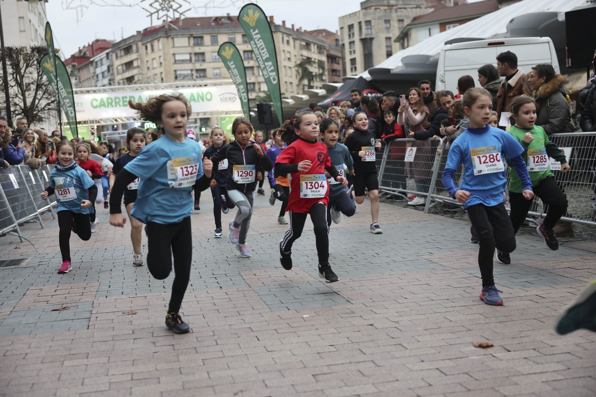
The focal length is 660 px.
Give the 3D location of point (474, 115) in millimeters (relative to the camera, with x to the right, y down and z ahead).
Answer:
(1506, -705, 5645)

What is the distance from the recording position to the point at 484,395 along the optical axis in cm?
346

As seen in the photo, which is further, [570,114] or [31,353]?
[570,114]

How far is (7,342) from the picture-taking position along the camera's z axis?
4.91 meters

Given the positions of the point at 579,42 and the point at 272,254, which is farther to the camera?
the point at 579,42

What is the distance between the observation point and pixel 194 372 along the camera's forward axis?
4.05 m

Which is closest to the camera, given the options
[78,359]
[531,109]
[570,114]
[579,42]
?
[78,359]

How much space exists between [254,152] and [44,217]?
8.75m

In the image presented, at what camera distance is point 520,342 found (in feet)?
14.1

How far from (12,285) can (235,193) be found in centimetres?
296

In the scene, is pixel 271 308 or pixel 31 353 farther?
pixel 271 308

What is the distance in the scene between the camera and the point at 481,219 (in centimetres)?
548

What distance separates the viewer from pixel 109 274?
25.2ft

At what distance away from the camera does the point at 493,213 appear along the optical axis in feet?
18.3

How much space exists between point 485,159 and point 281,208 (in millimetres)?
6658

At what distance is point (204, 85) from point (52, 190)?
118ft

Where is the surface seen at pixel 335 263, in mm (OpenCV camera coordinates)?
(425, 749, 7598)

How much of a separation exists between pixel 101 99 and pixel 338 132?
3800 cm

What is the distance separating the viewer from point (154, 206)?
4.99 meters

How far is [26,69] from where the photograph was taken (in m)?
37.3

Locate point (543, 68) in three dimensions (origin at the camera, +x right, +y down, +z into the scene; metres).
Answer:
(2.99, -1.58, 8.05)

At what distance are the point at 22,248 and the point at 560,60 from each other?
17.4 metres

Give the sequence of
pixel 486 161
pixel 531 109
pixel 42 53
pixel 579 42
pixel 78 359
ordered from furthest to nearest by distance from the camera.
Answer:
pixel 42 53
pixel 579 42
pixel 531 109
pixel 486 161
pixel 78 359
